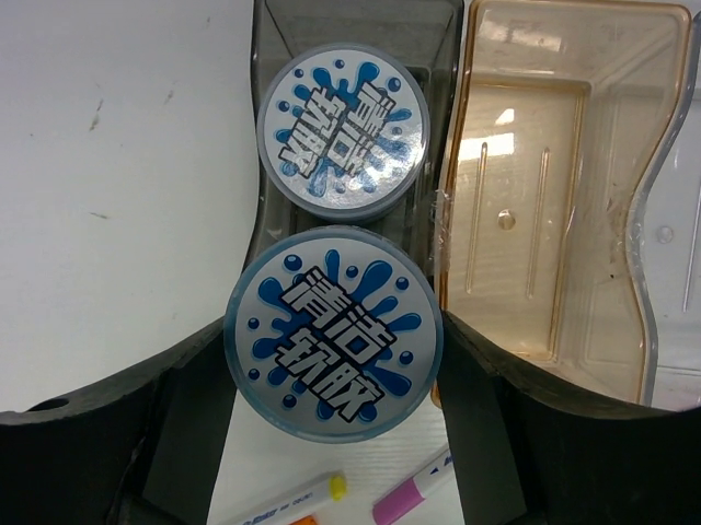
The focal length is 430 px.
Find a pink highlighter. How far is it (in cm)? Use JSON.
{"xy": [410, 494], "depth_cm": 23.3}
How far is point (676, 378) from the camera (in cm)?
22.8
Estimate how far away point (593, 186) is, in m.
0.210
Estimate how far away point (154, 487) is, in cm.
8.1
